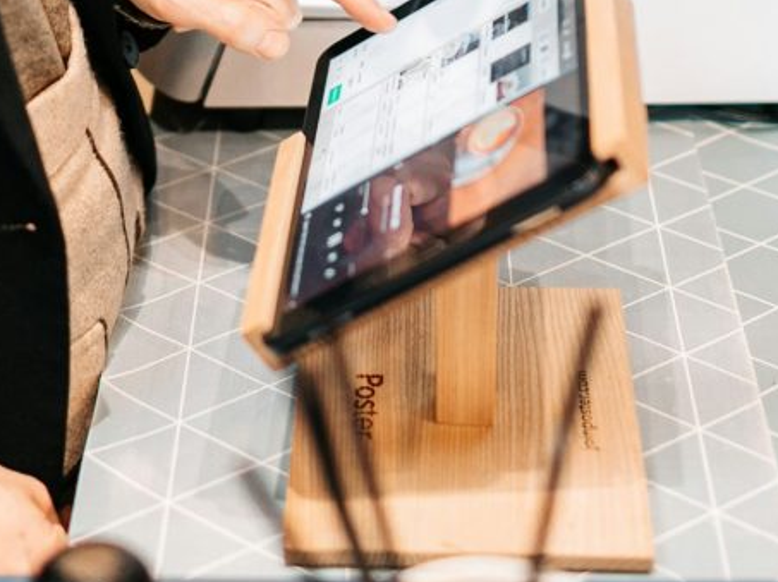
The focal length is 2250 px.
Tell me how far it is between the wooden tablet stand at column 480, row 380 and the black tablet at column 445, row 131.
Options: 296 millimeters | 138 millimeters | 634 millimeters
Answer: 138 millimeters
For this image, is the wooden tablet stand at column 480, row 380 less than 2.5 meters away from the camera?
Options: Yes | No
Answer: Yes
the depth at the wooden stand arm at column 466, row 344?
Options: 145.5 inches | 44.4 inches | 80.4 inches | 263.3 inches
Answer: 44.4 inches
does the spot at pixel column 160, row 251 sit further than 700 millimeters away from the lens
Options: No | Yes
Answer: Yes
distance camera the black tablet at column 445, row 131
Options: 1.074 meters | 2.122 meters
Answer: 1.074 meters
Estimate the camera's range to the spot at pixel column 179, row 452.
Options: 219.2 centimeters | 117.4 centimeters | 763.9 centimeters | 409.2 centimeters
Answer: 117.4 centimeters
